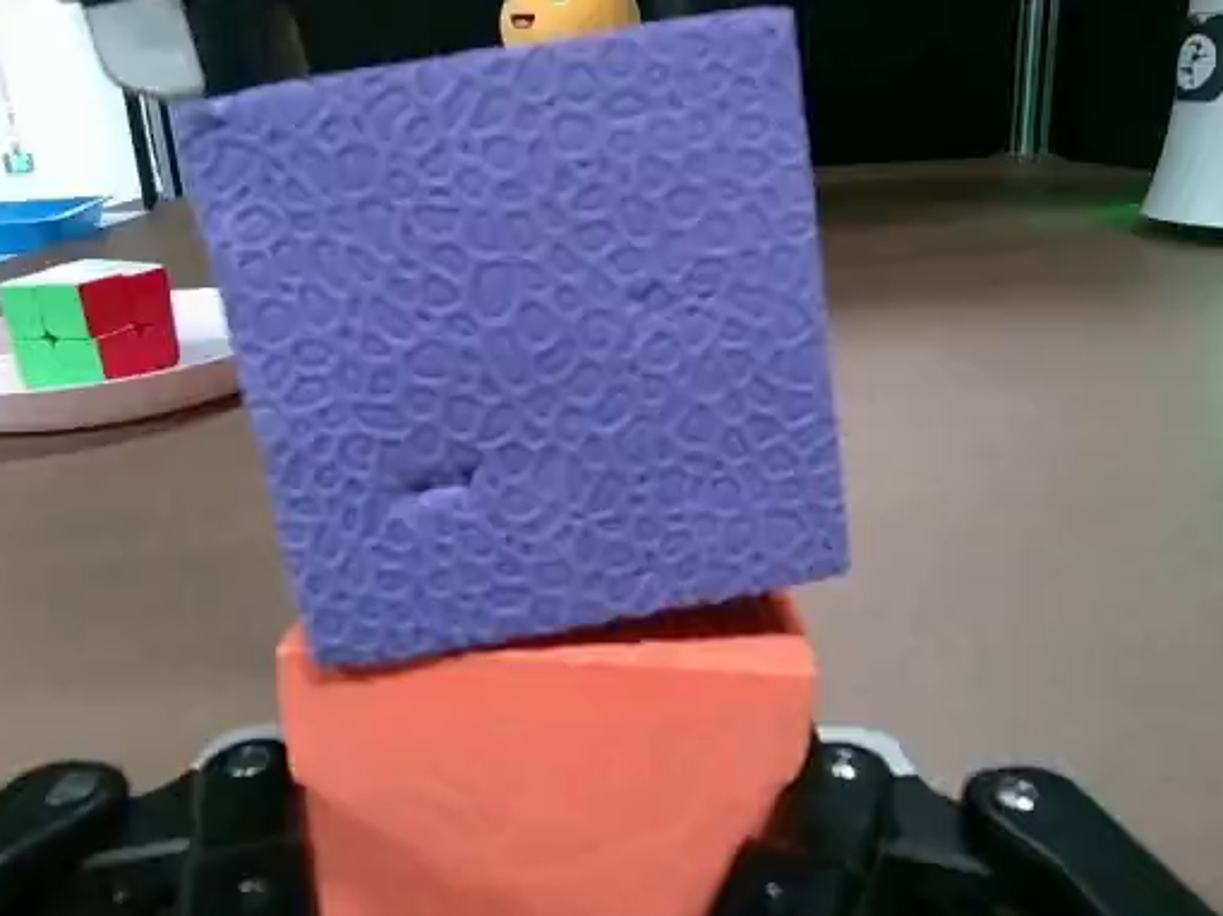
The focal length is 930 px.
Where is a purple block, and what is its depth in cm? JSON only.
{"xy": [521, 281], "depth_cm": 8.6}
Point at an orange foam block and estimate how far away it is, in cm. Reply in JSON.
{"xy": [569, 785], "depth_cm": 10.0}
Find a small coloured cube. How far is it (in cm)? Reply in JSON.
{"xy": [89, 320], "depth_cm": 39.7}
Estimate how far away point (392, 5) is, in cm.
117.7
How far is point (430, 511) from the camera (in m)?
0.090
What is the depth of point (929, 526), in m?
0.267
